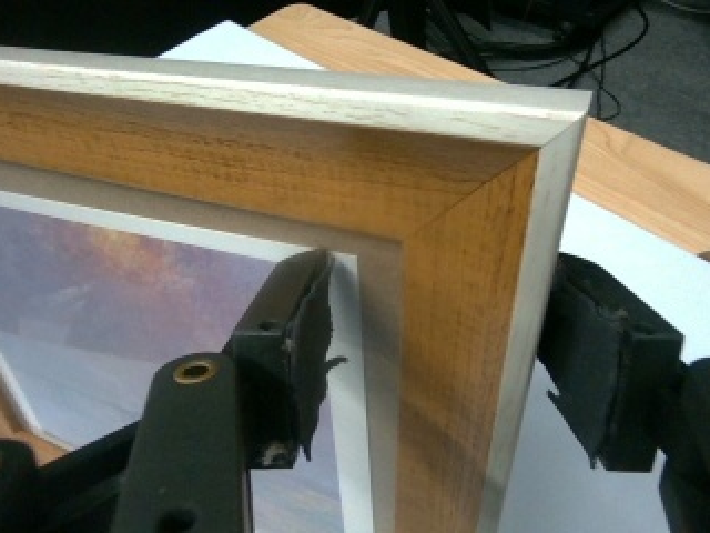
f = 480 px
Question: how about the spot at pixel x=307, y=129, is it farther than 100 millimetres from the camera
(Y/N)
Answer: N

Question: Tell me if the spot at pixel x=16, y=158 is nearer to the camera than 90 millimetres. (Y/N)
Answer: N

Question: Which is farther from the spot the photo was taken from, the spot at pixel x=475, y=34 or the spot at pixel x=218, y=252?
Answer: the spot at pixel x=475, y=34

